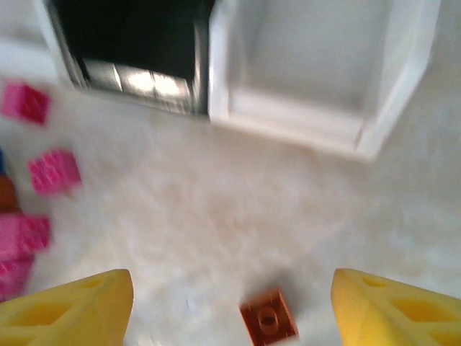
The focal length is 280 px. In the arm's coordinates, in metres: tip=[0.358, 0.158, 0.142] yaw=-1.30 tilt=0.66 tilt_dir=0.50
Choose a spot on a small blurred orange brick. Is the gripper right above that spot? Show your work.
Small blurred orange brick: at (269, 322)
Where the gripper would land: (259, 252)
Error right in the image ≈ 0.007 m
Error up in the image ≈ -0.046 m
Image right, in the arm's axes = (cos(yaw), sin(yaw)) = (cos(-1.30), sin(-1.30)) = (0.267, -0.964)
Image up, in the arm's axes = (-sin(yaw), cos(yaw)) = (0.964, 0.267)
Move = error right × image right + error up × image up = 0.007 × (0.267, -0.964) + (-0.046) × (0.964, 0.267) = (-0.042, -0.019) m
Target = tip + move = (0.358, 0.158) + (-0.042, -0.019) = (0.316, 0.139) m
Distance to move = √((-0.042)² + (-0.019)²) = 0.046 m
Lined up (within 0.02 m)? 0.046 ≥ 0.02, so no
